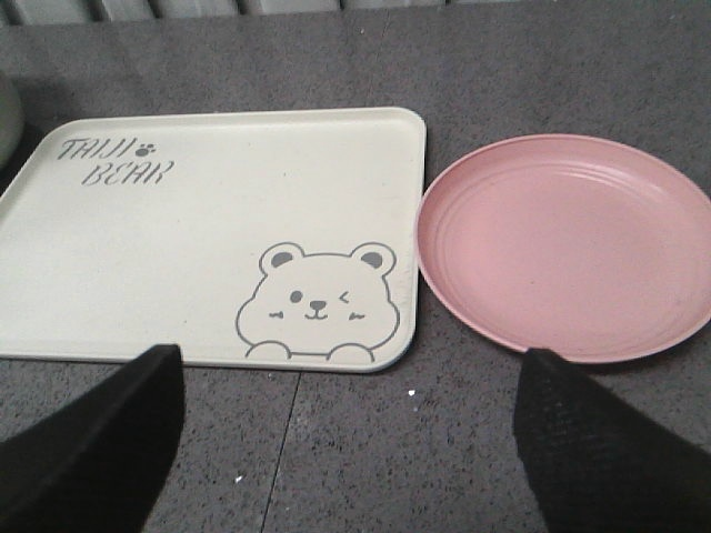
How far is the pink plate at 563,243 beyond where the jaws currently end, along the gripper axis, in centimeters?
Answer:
26.9
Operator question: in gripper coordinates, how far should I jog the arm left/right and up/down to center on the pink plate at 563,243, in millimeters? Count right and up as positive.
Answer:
[+152, -68]
